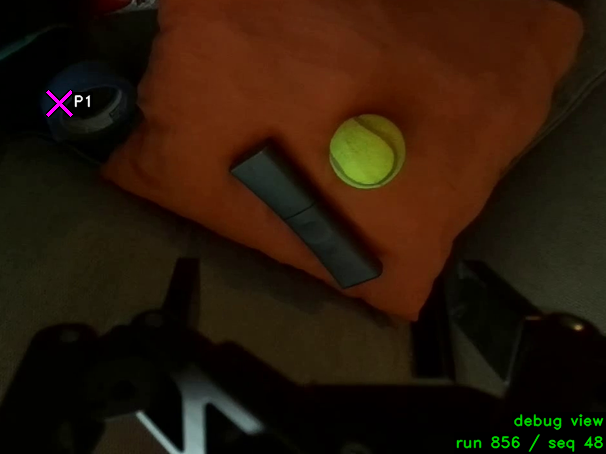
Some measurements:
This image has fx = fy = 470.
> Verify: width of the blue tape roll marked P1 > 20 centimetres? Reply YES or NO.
NO.
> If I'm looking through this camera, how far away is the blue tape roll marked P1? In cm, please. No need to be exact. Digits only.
51
